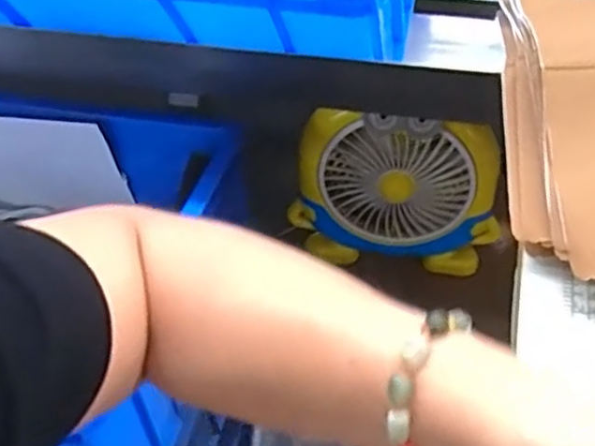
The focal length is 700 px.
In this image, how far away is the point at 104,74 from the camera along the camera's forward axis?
70.5 cm

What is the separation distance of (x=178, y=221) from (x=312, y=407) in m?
0.11

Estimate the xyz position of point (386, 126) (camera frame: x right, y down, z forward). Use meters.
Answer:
(0.100, -0.107, 0.765)

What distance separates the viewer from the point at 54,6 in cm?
59.3

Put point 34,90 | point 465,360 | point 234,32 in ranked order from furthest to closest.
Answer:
point 34,90 > point 234,32 > point 465,360

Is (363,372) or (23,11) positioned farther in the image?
(23,11)

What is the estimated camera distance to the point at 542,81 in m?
0.40

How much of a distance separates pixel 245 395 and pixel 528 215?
0.627 ft

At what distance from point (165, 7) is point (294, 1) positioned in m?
0.11

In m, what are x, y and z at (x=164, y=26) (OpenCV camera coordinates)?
(-0.106, -0.161, 0.589)

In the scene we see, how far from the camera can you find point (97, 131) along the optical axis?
0.78 meters

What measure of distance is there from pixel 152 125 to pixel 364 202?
25.9 centimetres

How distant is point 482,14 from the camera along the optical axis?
682 mm

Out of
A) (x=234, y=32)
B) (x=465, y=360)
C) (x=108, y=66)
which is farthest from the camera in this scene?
(x=108, y=66)

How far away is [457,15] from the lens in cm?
69.0

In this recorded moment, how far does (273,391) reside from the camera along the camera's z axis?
300 mm

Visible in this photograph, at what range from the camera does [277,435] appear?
2.855 ft

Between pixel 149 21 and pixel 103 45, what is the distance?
0.223 ft

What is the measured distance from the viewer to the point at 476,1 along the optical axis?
69.0 cm

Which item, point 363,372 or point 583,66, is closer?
point 363,372

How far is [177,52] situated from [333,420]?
418 mm

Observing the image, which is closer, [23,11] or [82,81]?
[23,11]

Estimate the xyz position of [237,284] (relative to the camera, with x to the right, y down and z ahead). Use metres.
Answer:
(-0.025, 0.026, 0.313)
